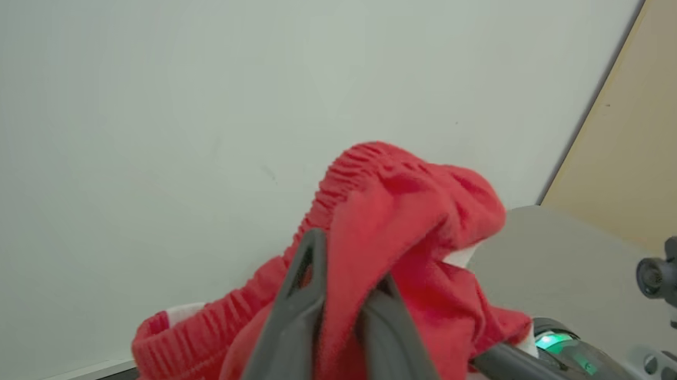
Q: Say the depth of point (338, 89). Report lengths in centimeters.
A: 70.0
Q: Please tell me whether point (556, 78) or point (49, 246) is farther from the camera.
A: point (556, 78)
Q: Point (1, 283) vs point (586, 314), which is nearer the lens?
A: point (1, 283)
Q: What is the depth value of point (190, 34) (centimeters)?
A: 50.1
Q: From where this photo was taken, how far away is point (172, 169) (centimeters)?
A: 56.0
